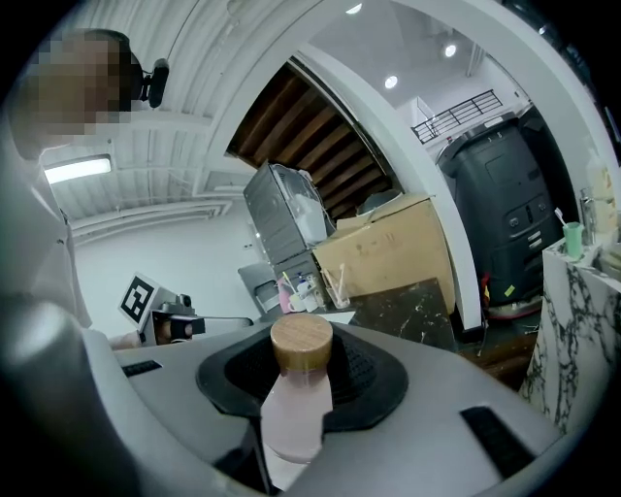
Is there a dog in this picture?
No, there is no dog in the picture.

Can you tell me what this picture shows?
A fisheye view from a gripper shows a pale pink object with a round wooden top, with a cardboard box, a dark counter, a marble-patterned surface and a person in the room behind it.

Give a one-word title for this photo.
Workspace

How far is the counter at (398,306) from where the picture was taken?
Its depth is about 0.4 meters.

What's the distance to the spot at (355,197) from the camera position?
It's about 2.4 meters away.

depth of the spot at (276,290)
Its depth is about 2.6 meters.

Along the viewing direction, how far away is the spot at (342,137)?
Its depth is about 1.5 meters.

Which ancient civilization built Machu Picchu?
The Inca

